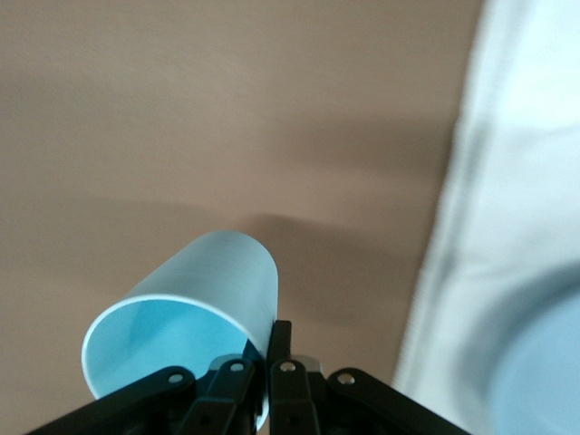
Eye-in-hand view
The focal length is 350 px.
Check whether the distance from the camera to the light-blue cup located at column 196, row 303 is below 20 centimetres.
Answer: yes
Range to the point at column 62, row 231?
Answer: roughly 27.0 centimetres
